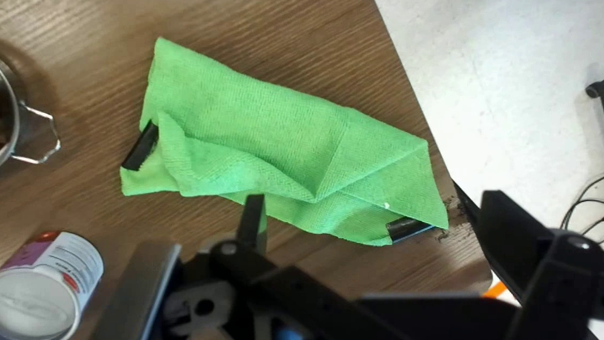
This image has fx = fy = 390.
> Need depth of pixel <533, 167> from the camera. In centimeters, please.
126.8 cm
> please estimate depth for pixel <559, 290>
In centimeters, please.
9.1 cm
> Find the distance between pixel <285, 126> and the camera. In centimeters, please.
31.0 cm
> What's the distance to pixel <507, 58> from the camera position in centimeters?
114.9 cm
